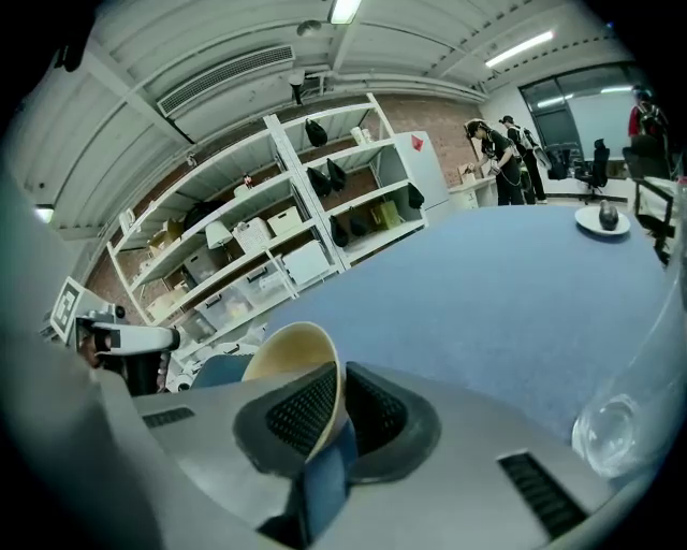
Input: From where this photo was taken, how far away is the surface at (210, 237) (cm)?
Output: about 101.0 centimeters
Input: From where this photo was taken, how far away is the surface at (454, 287) (cm)?
Output: about 20.9 centimeters
Input: From where this photo was taken, how far away is the surface at (267, 211) (cm)?
Output: about 158.3 centimeters
Input: From where this photo was taken, how far away is the surface at (199, 307) (cm)?
Output: about 104.1 centimeters
Input: From where this photo was taken, how far away is the surface at (470, 218) (cm)?
Output: about 40.7 centimeters
Input: From where this photo was taken, how far away is the surface at (456, 211) (cm)?
Output: about 169.1 centimeters
Input: What's the distance to the surface at (250, 206) from the camera position (cm)?
Output: about 125.5 centimeters
